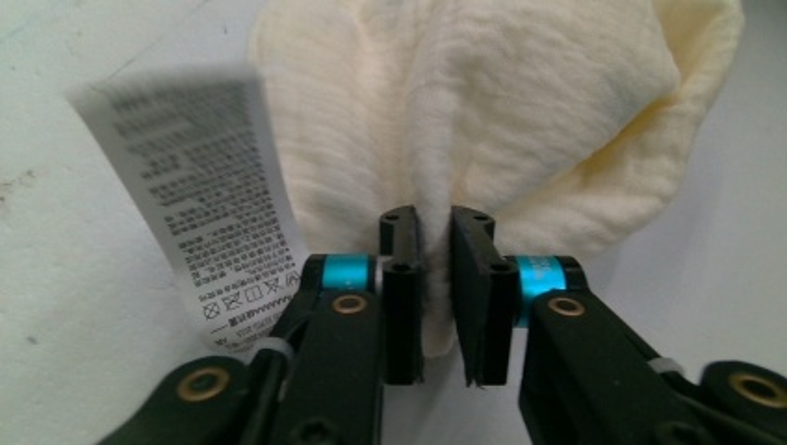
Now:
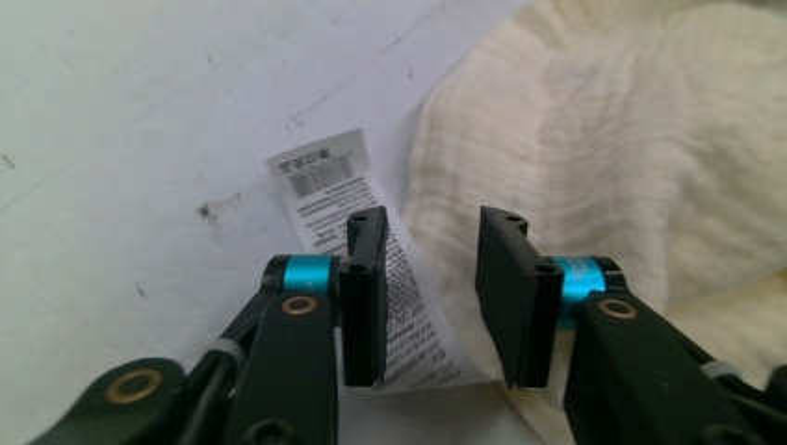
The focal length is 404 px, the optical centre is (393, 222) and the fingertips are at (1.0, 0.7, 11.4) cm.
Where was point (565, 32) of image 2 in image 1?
out of view
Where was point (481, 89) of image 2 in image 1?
[309, 19]
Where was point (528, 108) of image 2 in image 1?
[353, 42]
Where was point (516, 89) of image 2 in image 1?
[343, 21]
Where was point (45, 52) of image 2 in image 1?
out of view
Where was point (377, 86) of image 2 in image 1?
[188, 45]
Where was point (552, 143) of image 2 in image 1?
[380, 80]
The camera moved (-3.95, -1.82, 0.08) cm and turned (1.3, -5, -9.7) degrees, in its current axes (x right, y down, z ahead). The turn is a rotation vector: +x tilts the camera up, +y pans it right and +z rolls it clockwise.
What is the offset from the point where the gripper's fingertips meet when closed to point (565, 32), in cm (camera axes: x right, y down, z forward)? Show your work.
In image 1: out of view, so can't triangulate
Depth by eye: about 15.7 cm
Right of the camera = (x - centre x) * depth / focal length = (565 - 393) * 15.7 / 404 = 6.7 cm
Down from the camera = (y - centre y) * depth / focal length = (32 - 222) * 15.7 / 404 = -7.4 cm
Offset = (right, down, depth) - fingertips = (6.7, -7.4, 15.7) - (1.0, 0.7, 11.4) = (5.7, -8.1, 4.3) cm
If I closed now, would that point be between the fingertips? no
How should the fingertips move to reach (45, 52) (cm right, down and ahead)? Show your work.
In image 1: out of view, so can't triangulate
Depth by eye: about 13.0 cm
Right of the camera = (x - centre x) * depth / focal length = (45 - 393) * 13.0 / 404 = -11.2 cm
Down from the camera = (y - centre y) * depth / focal length = (52 - 222) * 13.0 / 404 = -5.5 cm
Offset = (right, down, depth) - fingertips = (-11.2, -5.5, 13.0) - (1.0, 0.7, 11.4) = (-12.2, -6.2, 1.6) cm
If I closed now, would that point be between the fingertips? no
